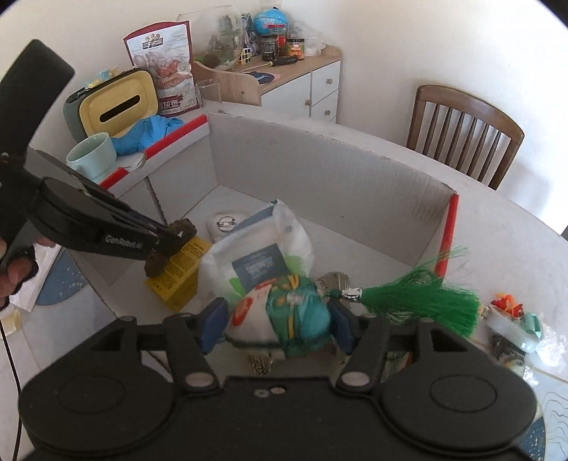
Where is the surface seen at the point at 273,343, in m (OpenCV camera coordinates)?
(-0.003, 0.048, 0.119)

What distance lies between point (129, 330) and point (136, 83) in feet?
1.802

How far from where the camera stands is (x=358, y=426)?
0.138 feet

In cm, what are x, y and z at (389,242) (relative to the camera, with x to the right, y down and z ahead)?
(11.5, 0.0, 25.8)

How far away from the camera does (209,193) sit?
0.347 m

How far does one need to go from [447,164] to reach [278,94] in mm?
743

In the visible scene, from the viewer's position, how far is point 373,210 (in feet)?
0.799

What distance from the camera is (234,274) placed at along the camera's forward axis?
0.658 feet

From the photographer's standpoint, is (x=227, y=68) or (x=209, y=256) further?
(x=227, y=68)

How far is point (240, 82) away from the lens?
0.532 metres

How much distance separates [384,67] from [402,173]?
937 mm

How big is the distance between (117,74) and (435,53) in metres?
1.011

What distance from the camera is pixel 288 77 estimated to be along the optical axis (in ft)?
2.042

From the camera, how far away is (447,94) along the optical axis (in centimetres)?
68.7

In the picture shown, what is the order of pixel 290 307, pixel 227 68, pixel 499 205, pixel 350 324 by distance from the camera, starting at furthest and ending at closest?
pixel 227 68, pixel 499 205, pixel 290 307, pixel 350 324

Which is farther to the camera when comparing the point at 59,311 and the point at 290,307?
the point at 59,311

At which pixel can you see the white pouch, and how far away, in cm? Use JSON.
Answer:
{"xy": [259, 255], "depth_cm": 22.1}

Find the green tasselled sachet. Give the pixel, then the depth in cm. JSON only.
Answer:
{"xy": [280, 312], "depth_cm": 12.0}

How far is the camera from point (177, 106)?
521 millimetres
